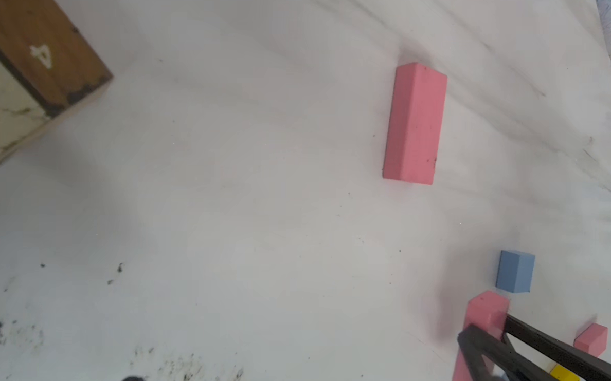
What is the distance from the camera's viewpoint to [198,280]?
0.148 meters

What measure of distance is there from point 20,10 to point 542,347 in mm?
266

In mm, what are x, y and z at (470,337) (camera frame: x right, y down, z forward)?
(96, 80, 195)

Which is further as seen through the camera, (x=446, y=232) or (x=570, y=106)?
(x=570, y=106)

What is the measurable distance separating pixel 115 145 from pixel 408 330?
19.8 cm

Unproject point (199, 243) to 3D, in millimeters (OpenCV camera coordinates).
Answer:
(-45, 21, 147)

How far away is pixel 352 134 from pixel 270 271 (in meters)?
0.079

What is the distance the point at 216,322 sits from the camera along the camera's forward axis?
0.154m

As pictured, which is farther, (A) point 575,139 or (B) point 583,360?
(A) point 575,139

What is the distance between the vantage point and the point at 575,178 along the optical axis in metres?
0.347

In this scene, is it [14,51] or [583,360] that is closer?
[14,51]

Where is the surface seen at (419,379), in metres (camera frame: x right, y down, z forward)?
(0.081, 0.126, 0.240)

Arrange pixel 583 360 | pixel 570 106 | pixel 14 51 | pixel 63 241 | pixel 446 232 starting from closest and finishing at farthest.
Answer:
pixel 14 51, pixel 63 241, pixel 583 360, pixel 446 232, pixel 570 106

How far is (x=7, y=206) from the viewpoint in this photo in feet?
0.370

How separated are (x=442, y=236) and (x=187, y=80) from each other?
18.5 cm

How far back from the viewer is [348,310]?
7.72 inches

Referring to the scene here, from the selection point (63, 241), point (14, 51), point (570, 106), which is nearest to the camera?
point (14, 51)

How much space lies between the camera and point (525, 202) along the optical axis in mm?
295

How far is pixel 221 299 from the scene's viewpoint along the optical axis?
0.154 m

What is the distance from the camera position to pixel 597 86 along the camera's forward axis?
0.352 meters

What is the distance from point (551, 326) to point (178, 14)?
1.397ft

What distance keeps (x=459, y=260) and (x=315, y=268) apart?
5.04 inches

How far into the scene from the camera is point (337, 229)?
0.608 feet
